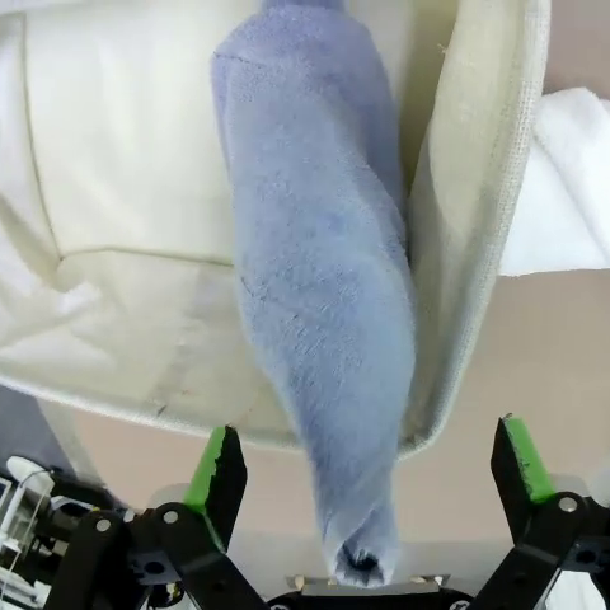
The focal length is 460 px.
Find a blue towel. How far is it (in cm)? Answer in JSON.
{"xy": [304, 104], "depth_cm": 17.2}
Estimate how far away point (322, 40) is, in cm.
17.6
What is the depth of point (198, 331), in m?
0.260
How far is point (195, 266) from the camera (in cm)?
29.1
